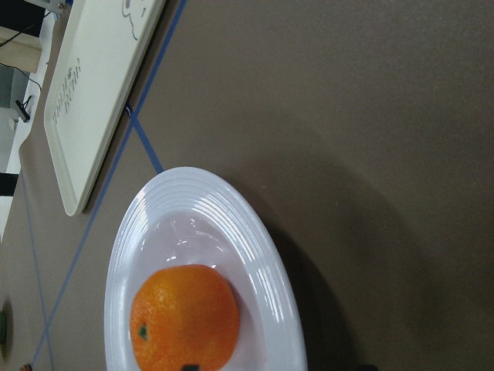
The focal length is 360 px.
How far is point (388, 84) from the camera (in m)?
0.172
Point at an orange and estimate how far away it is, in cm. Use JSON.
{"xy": [184, 312], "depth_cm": 18.8}
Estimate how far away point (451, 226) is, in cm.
14.8
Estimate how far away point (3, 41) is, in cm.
113.2
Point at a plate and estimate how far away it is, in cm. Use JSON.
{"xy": [187, 218], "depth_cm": 23.7}
